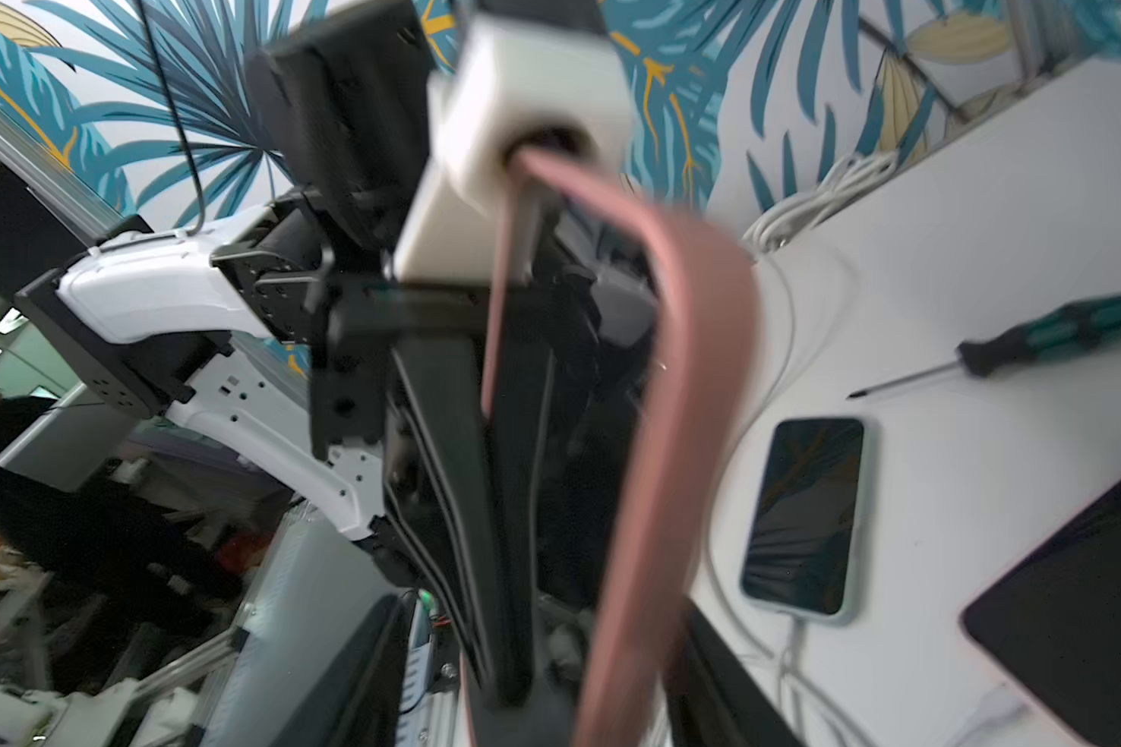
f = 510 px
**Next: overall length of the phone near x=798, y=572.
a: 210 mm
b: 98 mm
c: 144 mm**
c

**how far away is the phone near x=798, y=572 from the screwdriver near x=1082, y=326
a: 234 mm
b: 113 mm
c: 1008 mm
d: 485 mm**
a

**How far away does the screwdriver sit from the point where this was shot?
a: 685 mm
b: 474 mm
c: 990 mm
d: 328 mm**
d

